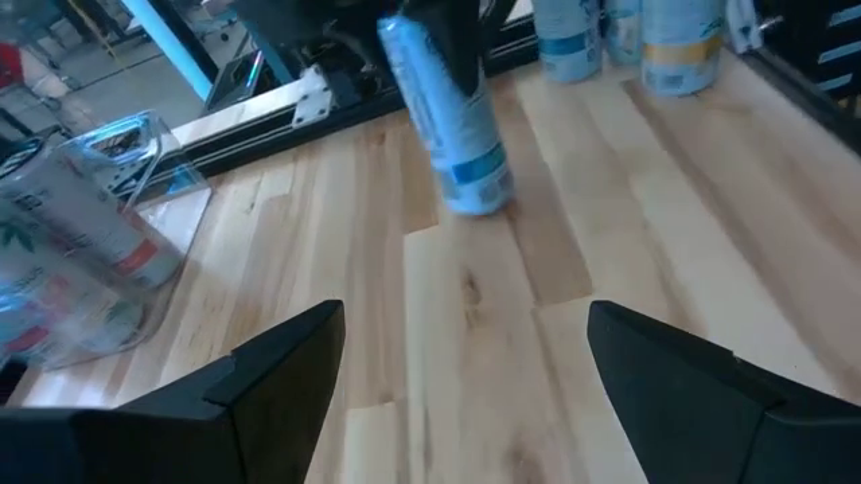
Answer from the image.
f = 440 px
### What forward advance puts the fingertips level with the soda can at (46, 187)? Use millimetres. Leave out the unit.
247

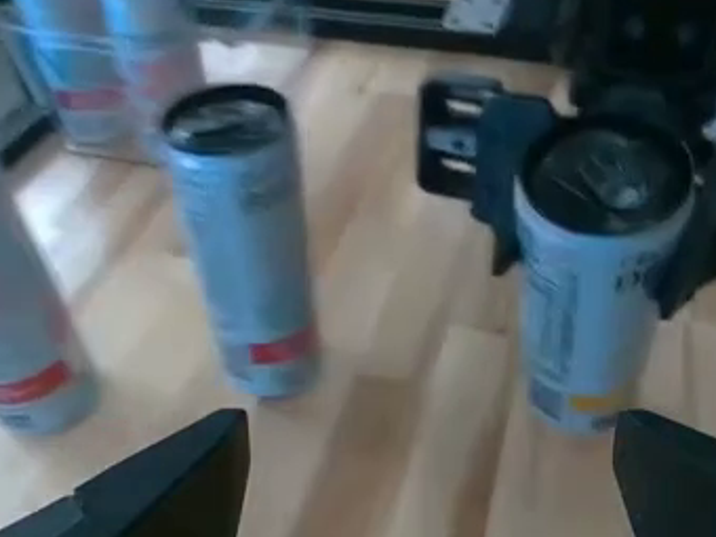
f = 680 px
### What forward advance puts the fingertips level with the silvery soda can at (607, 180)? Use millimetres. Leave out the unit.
143

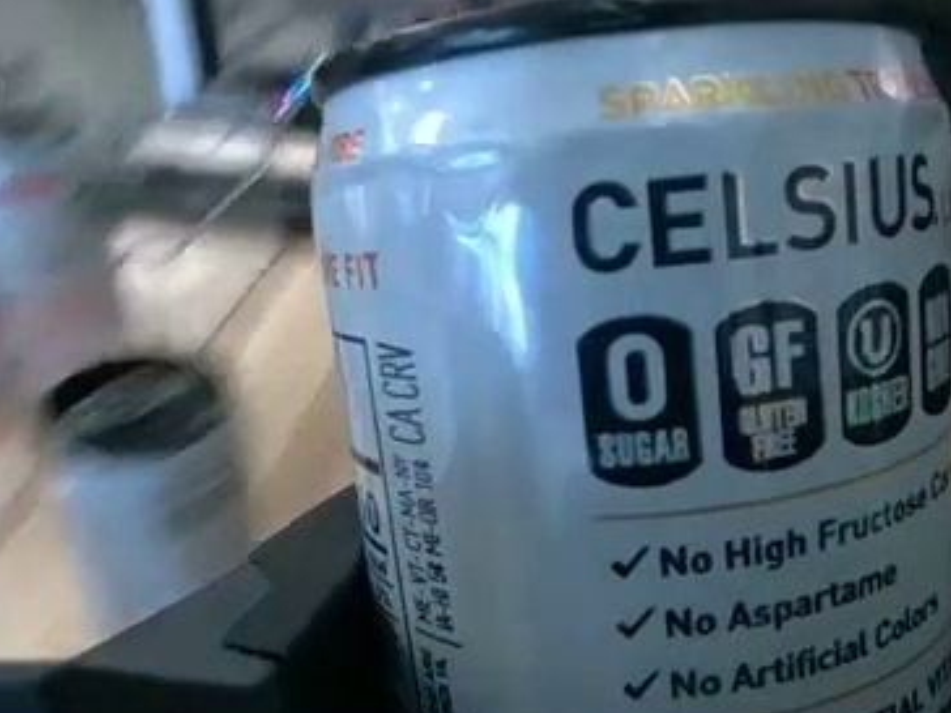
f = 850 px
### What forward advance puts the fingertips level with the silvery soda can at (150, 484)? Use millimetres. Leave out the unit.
111

